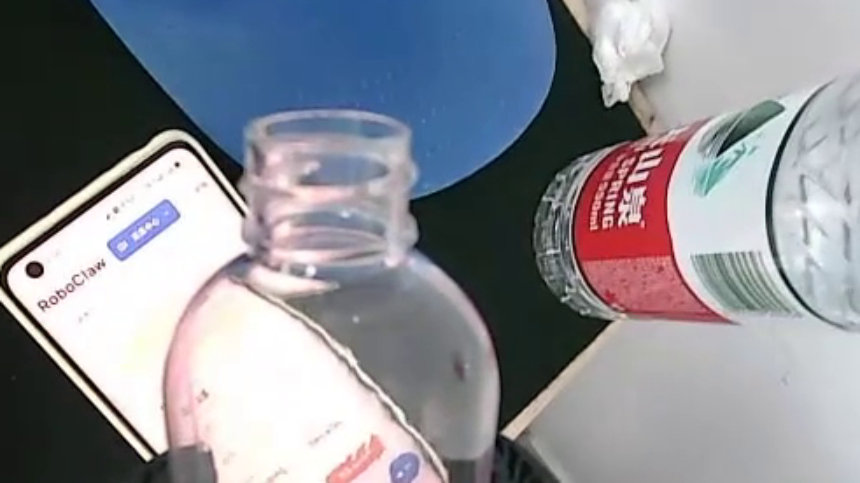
Q: With the gripper opened to 5 cm, will the tissue fit between the fingers?
A: Yes.
Q: depth of the blue cap
A: 25.4 cm.
